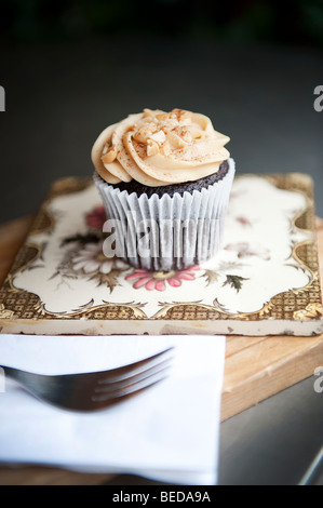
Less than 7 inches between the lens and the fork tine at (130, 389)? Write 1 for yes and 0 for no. 0
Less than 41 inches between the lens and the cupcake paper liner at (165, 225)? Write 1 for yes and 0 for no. 1
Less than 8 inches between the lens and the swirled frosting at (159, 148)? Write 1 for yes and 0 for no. 0
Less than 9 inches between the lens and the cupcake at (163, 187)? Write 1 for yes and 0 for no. 0
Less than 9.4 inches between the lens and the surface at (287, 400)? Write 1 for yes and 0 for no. 0
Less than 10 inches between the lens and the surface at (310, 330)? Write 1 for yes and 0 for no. 0
